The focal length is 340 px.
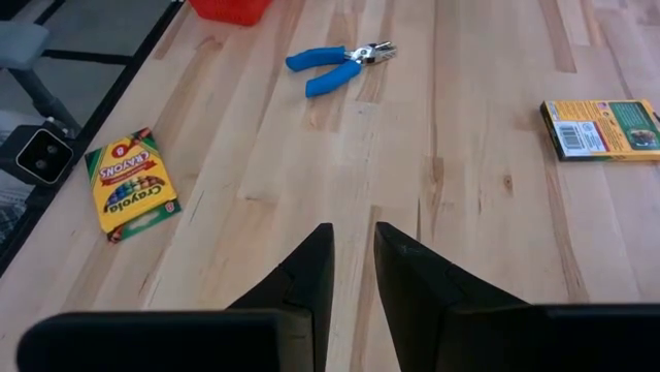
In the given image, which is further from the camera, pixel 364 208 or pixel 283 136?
pixel 283 136

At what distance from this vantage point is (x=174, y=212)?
0.327 m

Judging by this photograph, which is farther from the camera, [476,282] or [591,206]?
[591,206]

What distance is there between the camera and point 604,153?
0.327m

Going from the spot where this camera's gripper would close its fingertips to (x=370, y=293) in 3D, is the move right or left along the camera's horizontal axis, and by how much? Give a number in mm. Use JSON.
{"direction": "right", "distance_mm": 25}

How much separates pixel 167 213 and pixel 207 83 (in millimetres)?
179

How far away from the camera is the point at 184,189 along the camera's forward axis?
1.118 feet

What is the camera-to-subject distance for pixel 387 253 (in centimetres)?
9.7

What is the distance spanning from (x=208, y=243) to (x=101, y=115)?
0.749ft

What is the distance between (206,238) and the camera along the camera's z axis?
0.314m

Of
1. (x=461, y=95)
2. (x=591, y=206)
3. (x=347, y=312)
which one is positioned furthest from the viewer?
(x=461, y=95)

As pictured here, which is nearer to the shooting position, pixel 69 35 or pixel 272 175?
pixel 272 175

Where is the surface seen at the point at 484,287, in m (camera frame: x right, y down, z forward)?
(0.031, 0.021, 0.067)

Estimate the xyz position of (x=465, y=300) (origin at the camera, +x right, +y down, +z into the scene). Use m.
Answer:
(0.025, 0.022, 0.062)

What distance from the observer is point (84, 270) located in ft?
0.992

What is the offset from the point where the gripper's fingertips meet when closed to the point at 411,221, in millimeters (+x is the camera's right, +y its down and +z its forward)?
(67, 17, 203)

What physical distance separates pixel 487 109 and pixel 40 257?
1.564ft

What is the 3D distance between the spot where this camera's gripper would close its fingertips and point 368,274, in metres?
0.192

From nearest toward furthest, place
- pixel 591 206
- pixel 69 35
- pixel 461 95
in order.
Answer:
pixel 591 206, pixel 461 95, pixel 69 35

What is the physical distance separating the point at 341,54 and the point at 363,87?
5.1cm

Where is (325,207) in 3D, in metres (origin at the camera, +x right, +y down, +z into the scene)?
(-0.003, 0.023, 0.324)

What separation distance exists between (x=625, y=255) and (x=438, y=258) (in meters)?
0.310

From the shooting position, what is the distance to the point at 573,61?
0.407 meters

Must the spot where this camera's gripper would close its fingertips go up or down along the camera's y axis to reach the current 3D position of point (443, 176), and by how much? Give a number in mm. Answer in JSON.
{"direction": "up", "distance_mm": 26}

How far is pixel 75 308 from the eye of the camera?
0.937 ft

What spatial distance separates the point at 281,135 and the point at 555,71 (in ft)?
1.104

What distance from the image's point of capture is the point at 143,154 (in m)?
0.352
